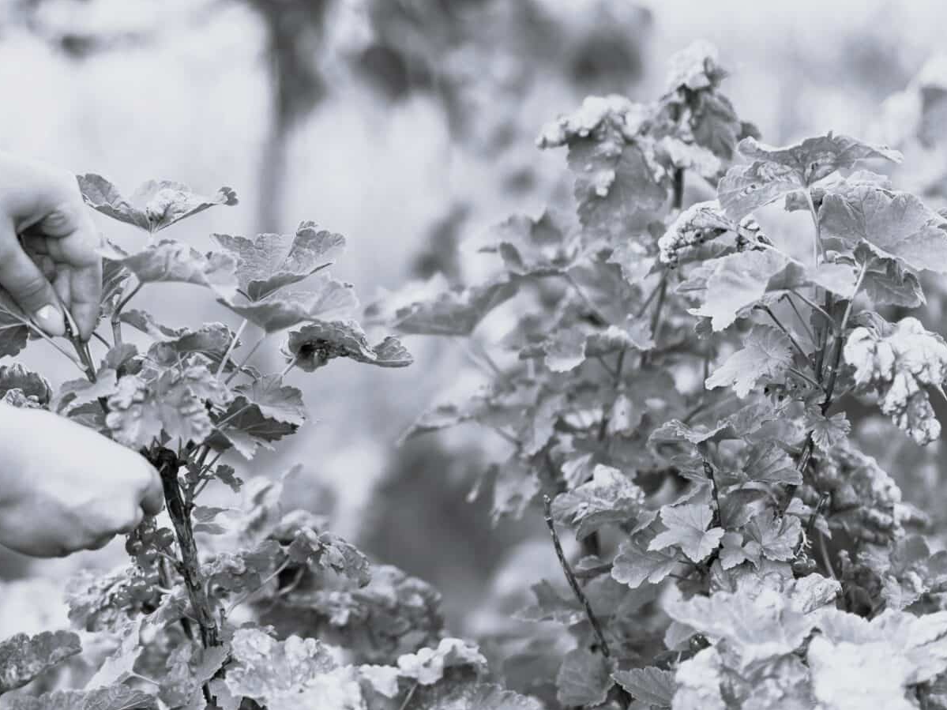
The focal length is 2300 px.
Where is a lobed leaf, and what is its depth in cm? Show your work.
Location: (151, 202)
Opposite edges: (84, 199), (235, 205)
Size in the image = sqrt((235 - 84)**2 + (205 - 199)**2) = 151 px
True size ~ 9.0 cm
Distance from the camera = focal length * true size / size in the image = 2300 * 9.0 / 151 = 137.1 cm
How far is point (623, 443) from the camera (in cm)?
161.2
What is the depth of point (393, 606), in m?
1.636
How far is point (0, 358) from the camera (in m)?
1.399
